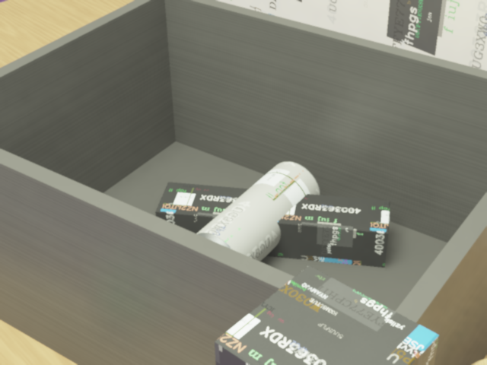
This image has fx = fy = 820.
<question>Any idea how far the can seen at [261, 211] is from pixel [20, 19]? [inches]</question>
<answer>Around 24.6 inches</answer>
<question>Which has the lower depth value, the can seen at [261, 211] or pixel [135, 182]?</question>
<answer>The can seen at [261, 211]</answer>
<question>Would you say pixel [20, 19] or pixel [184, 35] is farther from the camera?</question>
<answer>Pixel [20, 19]</answer>
